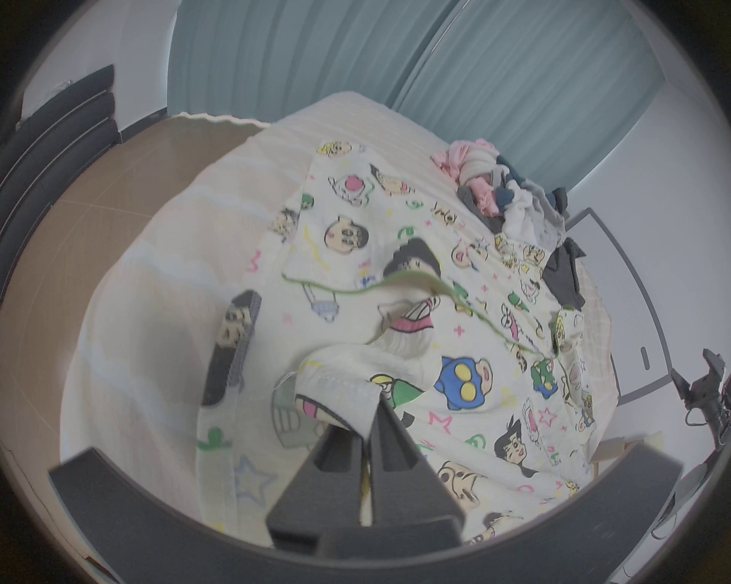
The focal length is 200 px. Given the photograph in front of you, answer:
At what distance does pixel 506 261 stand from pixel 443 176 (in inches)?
10.80

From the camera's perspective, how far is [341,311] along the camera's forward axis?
13.5 centimetres

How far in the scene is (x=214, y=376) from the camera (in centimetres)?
7.6

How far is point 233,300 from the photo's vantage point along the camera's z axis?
0.336 ft

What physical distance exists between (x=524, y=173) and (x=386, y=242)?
188.5cm

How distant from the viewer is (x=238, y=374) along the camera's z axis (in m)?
0.084

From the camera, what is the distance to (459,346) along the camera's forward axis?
0.130m

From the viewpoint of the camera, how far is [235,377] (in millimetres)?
82

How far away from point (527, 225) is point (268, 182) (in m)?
0.466

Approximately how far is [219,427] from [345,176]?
9.73 inches

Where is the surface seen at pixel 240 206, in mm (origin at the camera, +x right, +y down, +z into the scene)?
(-106, -73, 143)

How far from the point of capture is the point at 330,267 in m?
0.149

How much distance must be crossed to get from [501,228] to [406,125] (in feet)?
2.066

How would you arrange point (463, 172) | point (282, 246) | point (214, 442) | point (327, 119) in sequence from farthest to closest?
point (463, 172)
point (327, 119)
point (282, 246)
point (214, 442)

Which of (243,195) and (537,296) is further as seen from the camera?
(537,296)

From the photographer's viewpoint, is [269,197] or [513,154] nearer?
[269,197]

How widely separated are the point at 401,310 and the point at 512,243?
1.168 ft

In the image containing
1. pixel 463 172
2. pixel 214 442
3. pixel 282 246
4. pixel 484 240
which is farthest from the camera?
pixel 463 172

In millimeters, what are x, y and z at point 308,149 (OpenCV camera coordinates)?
(-78, -200, 236)

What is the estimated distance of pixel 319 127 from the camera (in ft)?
0.984

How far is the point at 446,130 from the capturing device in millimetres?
1032

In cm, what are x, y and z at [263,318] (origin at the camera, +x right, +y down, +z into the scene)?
(-6.0, 1.6, 10.9)

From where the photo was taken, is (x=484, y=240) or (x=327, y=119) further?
(x=327, y=119)
